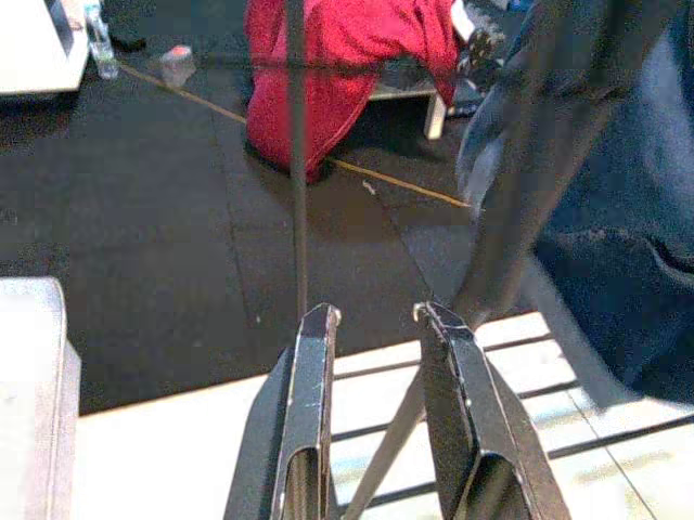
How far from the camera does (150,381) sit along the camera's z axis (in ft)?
2.887

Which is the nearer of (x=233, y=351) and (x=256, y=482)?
(x=256, y=482)

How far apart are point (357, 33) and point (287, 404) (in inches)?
47.26

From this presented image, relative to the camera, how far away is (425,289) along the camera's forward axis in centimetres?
110.9

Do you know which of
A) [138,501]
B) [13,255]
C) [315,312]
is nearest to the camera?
[315,312]

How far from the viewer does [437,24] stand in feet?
3.869

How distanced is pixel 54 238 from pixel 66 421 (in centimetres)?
65.5

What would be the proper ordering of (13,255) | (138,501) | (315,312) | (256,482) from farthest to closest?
1. (13,255)
2. (138,501)
3. (315,312)
4. (256,482)

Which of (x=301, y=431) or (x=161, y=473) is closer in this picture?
(x=301, y=431)

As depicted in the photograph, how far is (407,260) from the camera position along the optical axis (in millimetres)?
1178

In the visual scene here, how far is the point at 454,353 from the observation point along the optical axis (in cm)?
8.6

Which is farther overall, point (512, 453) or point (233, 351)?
point (233, 351)

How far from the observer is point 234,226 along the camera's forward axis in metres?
1.216

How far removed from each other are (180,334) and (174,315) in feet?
0.182

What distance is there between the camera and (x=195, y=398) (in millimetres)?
864

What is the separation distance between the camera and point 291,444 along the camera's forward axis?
68 mm

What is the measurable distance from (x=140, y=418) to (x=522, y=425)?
35.80 inches

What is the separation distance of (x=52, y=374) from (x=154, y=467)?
29.9cm

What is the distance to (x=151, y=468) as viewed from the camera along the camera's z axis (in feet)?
2.531

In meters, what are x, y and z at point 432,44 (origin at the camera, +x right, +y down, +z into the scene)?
(0.214, -0.572, 1.174)

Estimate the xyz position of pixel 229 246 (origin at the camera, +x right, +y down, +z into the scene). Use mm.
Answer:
(-322, -34, 1163)

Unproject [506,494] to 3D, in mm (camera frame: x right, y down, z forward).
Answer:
(23, 35, 66)

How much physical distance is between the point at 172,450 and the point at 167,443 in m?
0.017
